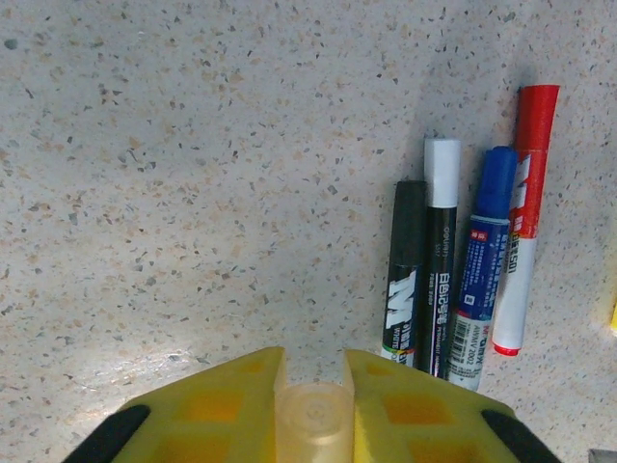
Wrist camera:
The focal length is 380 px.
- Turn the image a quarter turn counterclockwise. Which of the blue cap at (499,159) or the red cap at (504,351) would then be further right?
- the red cap
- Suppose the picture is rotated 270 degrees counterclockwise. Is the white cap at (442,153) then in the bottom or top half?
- bottom
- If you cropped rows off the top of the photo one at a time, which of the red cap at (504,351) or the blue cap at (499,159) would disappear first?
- the blue cap
